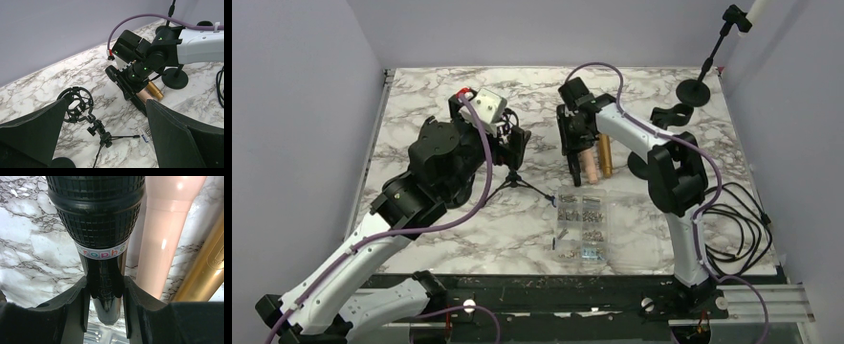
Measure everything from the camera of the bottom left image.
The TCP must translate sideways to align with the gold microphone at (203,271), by 0.098 m right.
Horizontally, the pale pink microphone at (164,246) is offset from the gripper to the right.
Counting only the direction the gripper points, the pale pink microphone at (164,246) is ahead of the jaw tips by 0.008 m.
